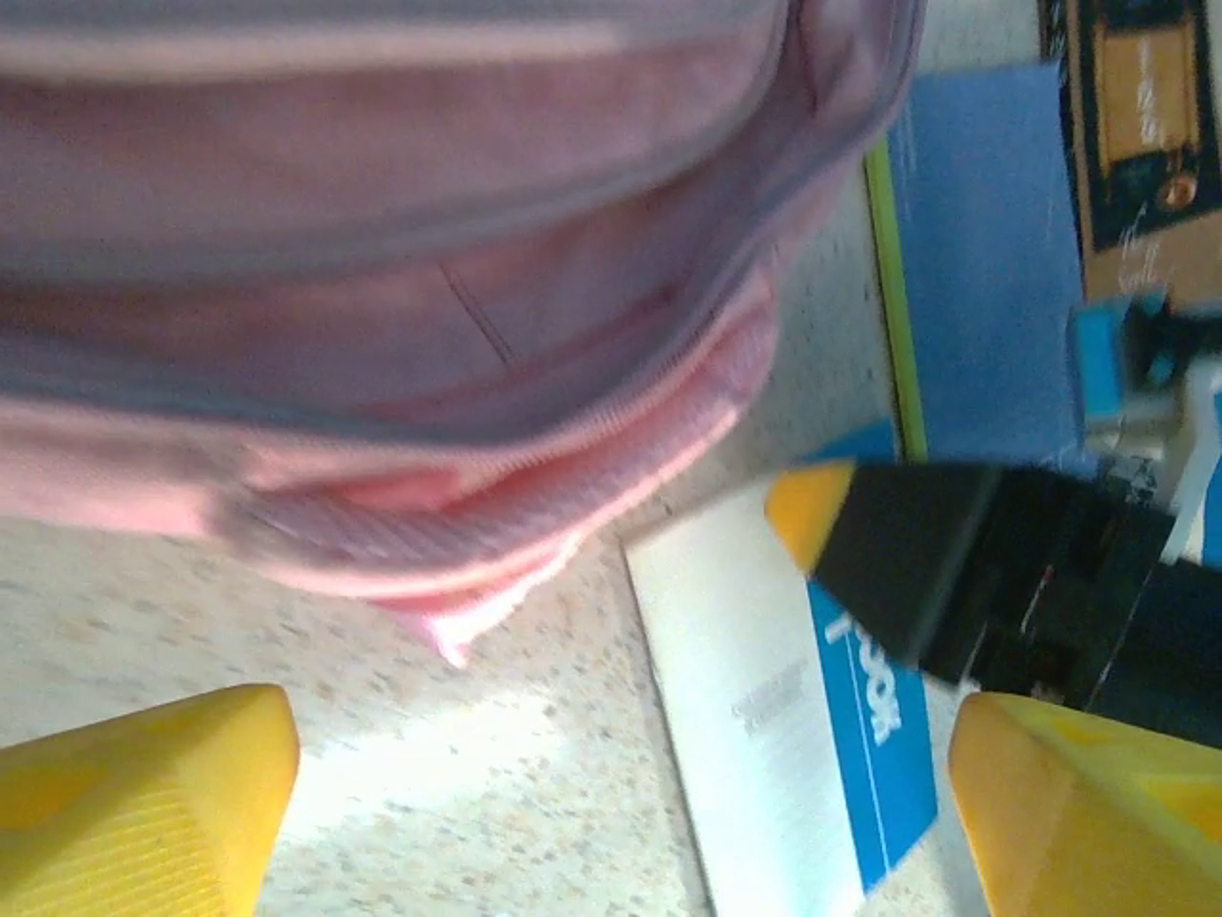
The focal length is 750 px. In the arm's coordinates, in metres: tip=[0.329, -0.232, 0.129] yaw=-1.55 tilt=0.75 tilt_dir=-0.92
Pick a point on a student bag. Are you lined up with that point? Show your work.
Student bag: at (421, 249)
Where the gripper would land, going straight down: (344, 571)
Gap right in the image: about 0.002 m
Gap up in the image: about 0.072 m
Image right, in the arm's axes = (cos(yaw), sin(yaw)) = (cos(-1.55), sin(-1.55)) = (0.021, -1.000)
Image up, in the arm's axes = (-sin(yaw), cos(yaw)) = (1.000, 0.021)
Move = gap right * image right + gap up * image up = 0.002 * (0.021, -1.000) + 0.072 * (1.000, 0.021) = (0.072, 0.000) m
New position = tip + move = (0.329, -0.232) + (0.072, 0.000) = (0.401, -0.232) m
Distance to move = sqrt(0.072^2 + 0.000^2) = 0.072 m
Lined up (within 0.02 m)? 0.072 >= 0.02, so no
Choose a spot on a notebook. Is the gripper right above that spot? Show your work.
Notebook: at (764, 726)
Where the gripper would land, going straight down: (344, 571)
Gap right in the image: about 0.152 m
Gap up in the image: about -0.077 m
Image right, in the arm's axes = (cos(yaw), sin(yaw)) = (cos(-1.55), sin(-1.55)) = (0.021, -1.000)
Image up, in the arm's axes = (-sin(yaw), cos(yaw)) = (1.000, 0.021)
Move = gap right * image right + gap up * image up = 0.152 * (0.021, -1.000) + (-0.077) * (1.000, 0.021) = (-0.074, -0.154) m
New position = tip + move = (0.329, -0.232) + (-0.074, -0.154) = (0.255, -0.386) m
Distance to move = sqrt((-0.074)^2 + (-0.154)^2) = 0.171 m
Lined up (within 0.02 m)? 0.171 >= 0.02, so no
